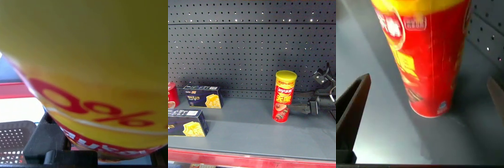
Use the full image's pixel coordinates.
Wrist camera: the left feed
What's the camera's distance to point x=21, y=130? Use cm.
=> It's 33.2 centimeters away.
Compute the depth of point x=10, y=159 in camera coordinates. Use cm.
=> Approximately 35.2 centimeters.
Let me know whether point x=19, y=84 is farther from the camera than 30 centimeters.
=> Yes.
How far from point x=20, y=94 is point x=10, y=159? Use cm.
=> Best guess: 14.6 centimeters.
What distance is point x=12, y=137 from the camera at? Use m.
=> 0.345 meters.
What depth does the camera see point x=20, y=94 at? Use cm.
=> About 37.3 centimeters from the camera.
